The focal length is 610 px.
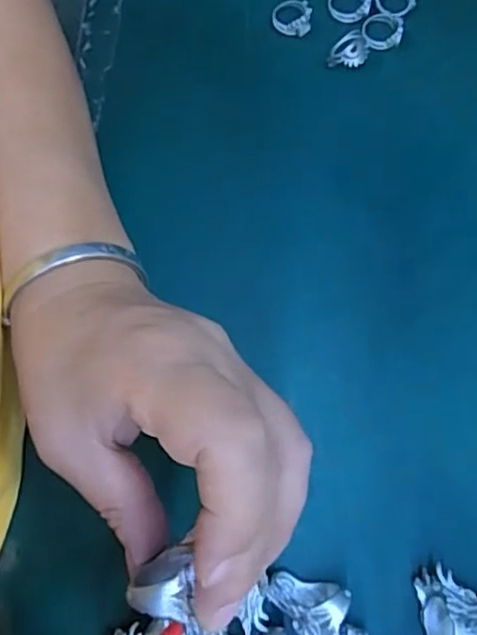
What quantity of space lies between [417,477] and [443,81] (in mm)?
208

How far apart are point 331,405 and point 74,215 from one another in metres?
0.148

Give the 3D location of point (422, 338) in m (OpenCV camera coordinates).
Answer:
(0.091, 0.010, 0.296)

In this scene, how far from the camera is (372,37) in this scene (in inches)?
12.63

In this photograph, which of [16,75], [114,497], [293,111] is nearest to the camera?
[114,497]

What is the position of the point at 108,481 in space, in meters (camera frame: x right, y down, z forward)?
(-0.041, 0.051, 0.199)

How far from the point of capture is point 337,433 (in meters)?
0.292

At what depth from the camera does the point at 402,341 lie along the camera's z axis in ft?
0.968

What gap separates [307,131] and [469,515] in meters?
0.205

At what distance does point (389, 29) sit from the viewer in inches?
12.62

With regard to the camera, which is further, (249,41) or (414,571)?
(249,41)

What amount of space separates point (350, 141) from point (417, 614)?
0.228 meters

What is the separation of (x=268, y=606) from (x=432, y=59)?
0.287m

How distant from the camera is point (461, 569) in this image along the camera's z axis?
0.277 meters

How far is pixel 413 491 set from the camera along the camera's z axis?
0.286 meters

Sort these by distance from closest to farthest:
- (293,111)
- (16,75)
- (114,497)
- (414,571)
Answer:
(114,497), (16,75), (414,571), (293,111)

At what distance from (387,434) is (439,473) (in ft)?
0.095

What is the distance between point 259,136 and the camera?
0.318 metres

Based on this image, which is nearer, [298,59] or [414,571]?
[414,571]

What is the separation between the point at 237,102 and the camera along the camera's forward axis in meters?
0.322

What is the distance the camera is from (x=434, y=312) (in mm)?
300

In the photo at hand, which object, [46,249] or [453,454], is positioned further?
[453,454]

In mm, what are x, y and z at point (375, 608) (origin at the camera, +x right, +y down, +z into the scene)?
(62, 129, 278)
